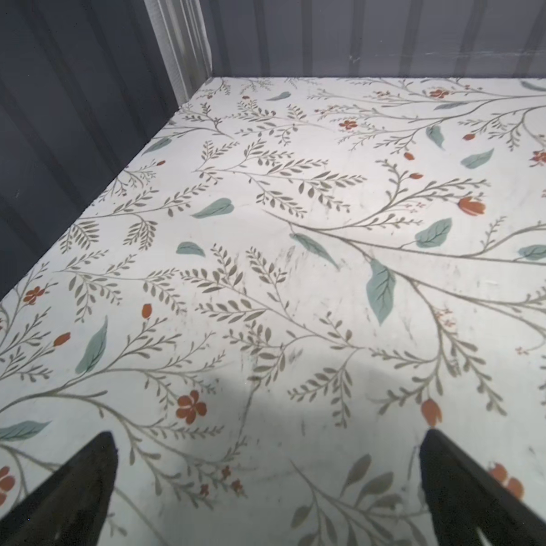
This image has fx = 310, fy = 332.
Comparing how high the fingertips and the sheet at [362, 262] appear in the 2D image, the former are lower.
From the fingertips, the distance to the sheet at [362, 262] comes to 12.0 centimeters.
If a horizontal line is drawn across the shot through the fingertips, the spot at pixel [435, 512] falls below it.
